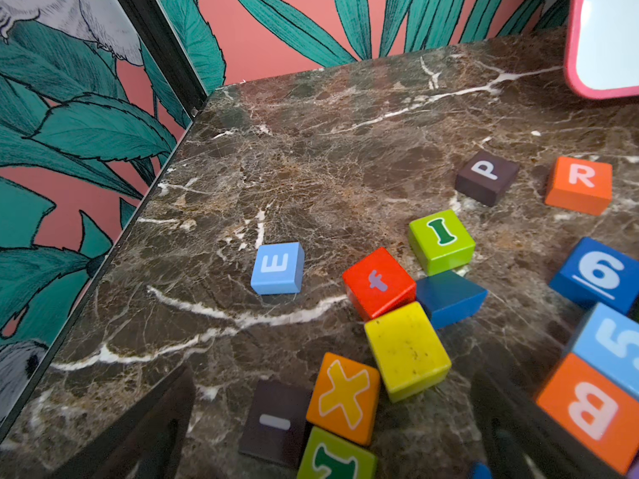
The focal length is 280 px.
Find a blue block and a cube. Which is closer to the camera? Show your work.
Blue block: pixel (280, 259), depth ≈ 18.8 cm
Cube: pixel (378, 283), depth ≈ 14.8 cm
Comparison: 14.8 < 18.8
Closer: cube
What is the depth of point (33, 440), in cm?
16.6
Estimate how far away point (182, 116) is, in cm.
44.5
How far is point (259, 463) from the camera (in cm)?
13.7
